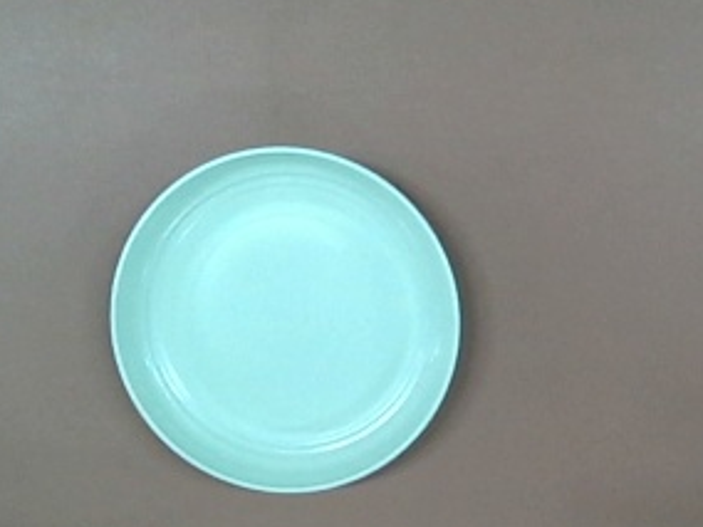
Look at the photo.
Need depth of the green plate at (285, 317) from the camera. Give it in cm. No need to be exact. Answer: Maybe 57 cm.
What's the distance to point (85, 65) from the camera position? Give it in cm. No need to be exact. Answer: I'd estimate 58 cm.
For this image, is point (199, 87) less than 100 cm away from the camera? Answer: Yes.
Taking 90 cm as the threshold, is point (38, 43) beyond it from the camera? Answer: No.
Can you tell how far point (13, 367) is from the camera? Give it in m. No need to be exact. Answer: Point (13, 367) sits about 0.60 m away.
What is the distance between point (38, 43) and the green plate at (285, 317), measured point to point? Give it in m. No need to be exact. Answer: Best guess: 0.21 m.
